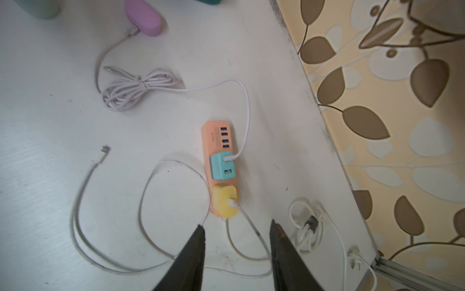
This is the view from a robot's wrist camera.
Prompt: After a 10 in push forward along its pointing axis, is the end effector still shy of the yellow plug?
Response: No.

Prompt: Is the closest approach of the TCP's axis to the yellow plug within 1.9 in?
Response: No.

